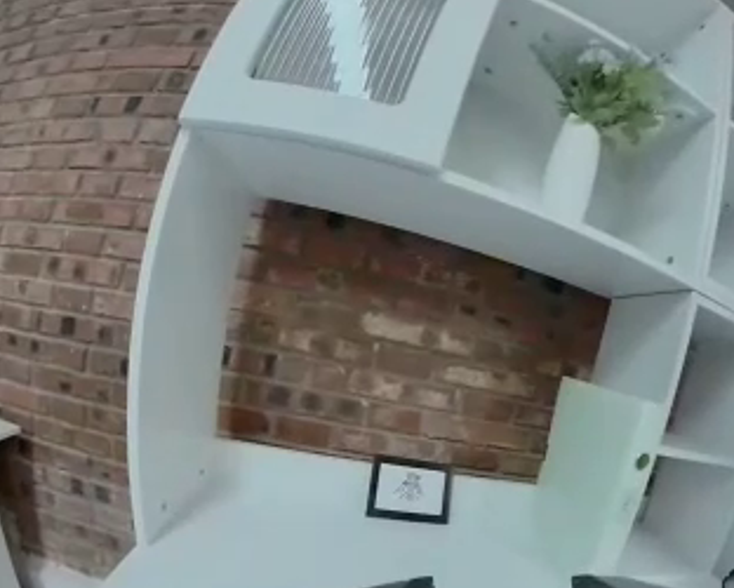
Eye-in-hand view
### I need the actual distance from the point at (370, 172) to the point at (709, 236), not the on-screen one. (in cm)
50.4 centimetres

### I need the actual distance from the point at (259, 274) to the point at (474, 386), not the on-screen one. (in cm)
48.4 centimetres

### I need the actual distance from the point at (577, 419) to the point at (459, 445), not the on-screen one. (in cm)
27.6 centimetres

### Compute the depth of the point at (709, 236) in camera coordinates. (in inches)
15.5 inches

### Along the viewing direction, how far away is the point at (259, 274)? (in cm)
74.4 centimetres

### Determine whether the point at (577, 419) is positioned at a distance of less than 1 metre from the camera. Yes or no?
yes

